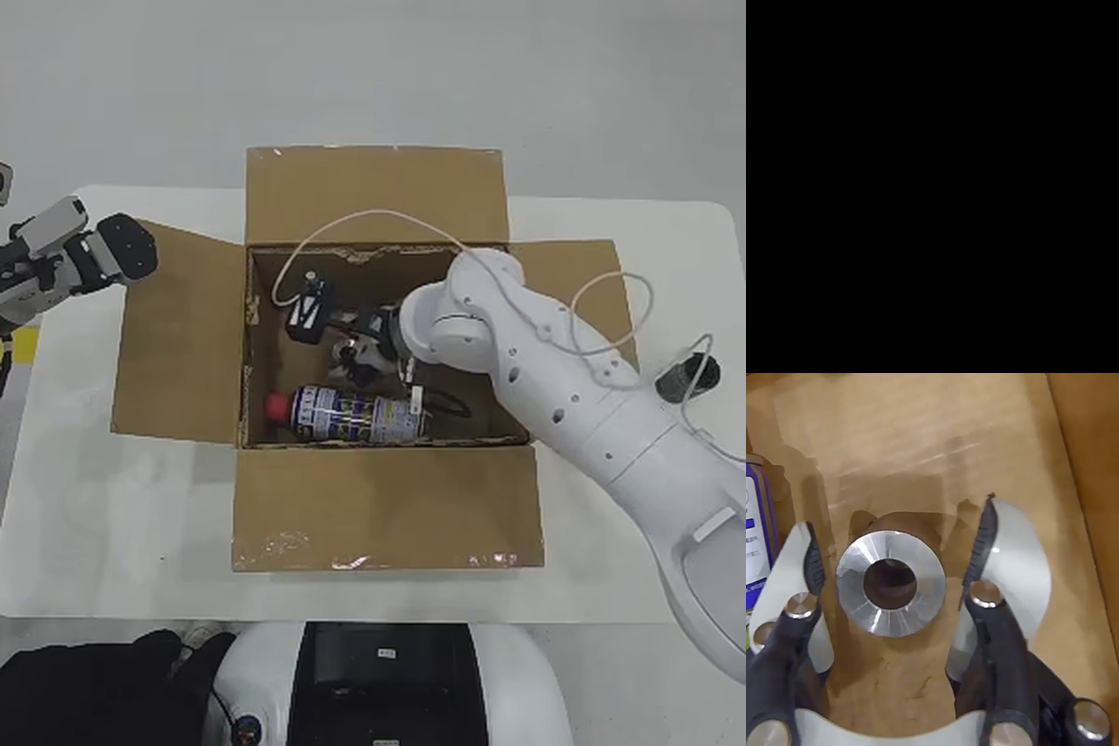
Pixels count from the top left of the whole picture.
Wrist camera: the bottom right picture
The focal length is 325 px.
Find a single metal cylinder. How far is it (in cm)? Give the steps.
Position in the image: (891, 612)
Edge pixels: (836, 583), (946, 583)
Span in pixels = 946 - 836 = 110 px
Physical span ~ 3.7 cm
Depth = focal length * physical span / span in pixels = 325 * 3.7 / 110 = 10.9 cm
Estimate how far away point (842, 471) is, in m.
0.15
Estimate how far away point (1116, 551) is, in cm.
12.8
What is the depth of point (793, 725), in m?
0.06
